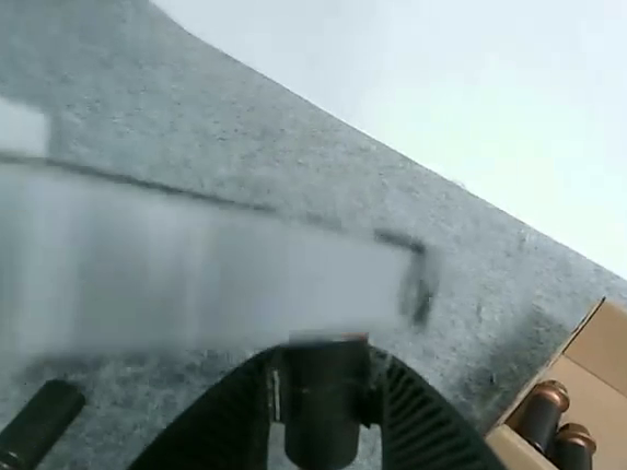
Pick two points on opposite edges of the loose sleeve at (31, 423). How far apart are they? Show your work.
Physical span ≈ 1.8 cm
Endpoints: (19, 412), (54, 443)
Span in the image = sqrt((54 - 19)^2 + (443 - 412)^2) = 47 px
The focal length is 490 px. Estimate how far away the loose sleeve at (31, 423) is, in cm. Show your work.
Distance from the camera = focal length * physical span / span in the image = 490 * 1.8 / 47 = 18.8 cm
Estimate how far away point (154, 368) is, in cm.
23.3
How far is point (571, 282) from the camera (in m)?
0.40
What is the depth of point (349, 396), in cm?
11.8
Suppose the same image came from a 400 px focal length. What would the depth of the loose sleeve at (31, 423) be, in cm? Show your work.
Distance from the camera = focal length * physical span / span in the image = 400 * 1.8 / 47 = 15.3 cm
